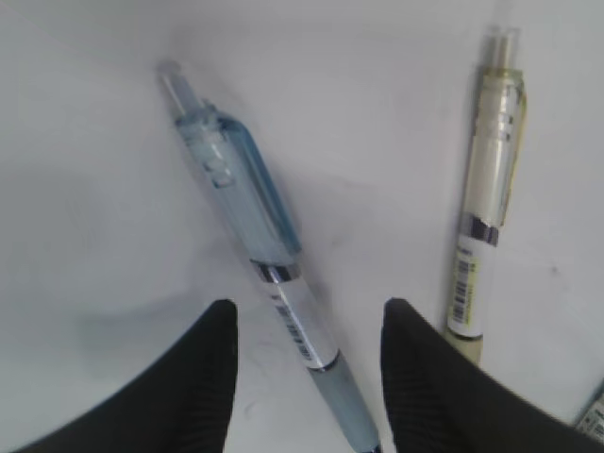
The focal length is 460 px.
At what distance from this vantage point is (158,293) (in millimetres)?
128

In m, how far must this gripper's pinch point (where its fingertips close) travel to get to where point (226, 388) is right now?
0.03

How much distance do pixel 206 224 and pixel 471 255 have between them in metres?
0.08

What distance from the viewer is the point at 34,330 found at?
12.3 cm

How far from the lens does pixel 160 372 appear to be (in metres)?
0.08

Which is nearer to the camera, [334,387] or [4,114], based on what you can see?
[4,114]

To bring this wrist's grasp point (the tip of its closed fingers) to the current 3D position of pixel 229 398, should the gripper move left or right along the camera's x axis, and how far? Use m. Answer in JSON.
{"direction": "left", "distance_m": 0.019}

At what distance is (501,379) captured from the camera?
0.17m

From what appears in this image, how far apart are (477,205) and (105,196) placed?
10.5 centimetres

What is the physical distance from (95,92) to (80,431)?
7.6cm

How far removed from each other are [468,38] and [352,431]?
12.7cm

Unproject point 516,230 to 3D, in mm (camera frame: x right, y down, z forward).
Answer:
(70, 6, 153)

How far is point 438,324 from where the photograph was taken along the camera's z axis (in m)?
0.16

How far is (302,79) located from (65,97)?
0.06 meters

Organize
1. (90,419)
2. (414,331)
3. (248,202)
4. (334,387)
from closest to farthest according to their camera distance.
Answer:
(90,419)
(414,331)
(248,202)
(334,387)

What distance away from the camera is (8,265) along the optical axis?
0.382 ft

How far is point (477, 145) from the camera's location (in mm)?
137

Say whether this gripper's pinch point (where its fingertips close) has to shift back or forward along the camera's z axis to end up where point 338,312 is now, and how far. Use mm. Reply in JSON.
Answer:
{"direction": "forward", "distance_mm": 25}

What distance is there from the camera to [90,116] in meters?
0.11

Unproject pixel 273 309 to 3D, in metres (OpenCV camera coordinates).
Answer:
(-0.009, 0.029, 0.139)

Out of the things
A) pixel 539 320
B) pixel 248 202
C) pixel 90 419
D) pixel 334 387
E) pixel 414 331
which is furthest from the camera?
pixel 539 320

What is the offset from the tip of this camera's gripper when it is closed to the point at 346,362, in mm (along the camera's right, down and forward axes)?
(12, 17, 29)

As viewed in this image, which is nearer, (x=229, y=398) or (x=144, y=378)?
(x=144, y=378)

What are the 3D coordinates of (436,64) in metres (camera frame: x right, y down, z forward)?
(0.037, -0.040, 0.129)

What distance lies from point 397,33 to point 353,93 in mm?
19

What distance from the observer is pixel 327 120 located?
0.414 ft

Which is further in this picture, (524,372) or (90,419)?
(524,372)
